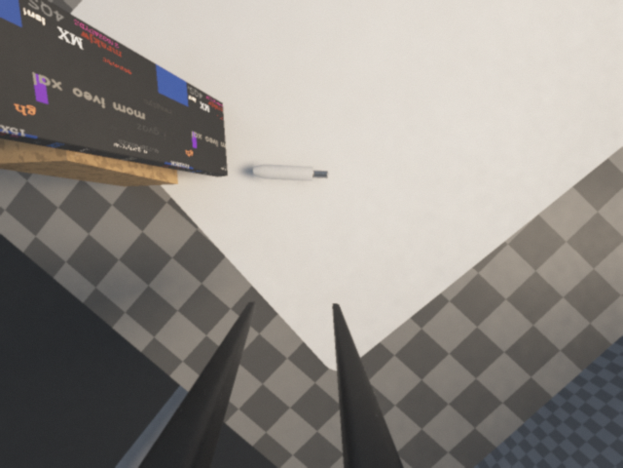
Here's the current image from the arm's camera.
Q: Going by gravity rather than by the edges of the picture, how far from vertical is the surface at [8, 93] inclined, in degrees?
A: 22
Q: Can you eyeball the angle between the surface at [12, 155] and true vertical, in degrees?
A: 90
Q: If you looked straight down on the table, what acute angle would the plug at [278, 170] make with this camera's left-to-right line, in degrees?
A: 3
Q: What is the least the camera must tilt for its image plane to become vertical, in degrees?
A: 85
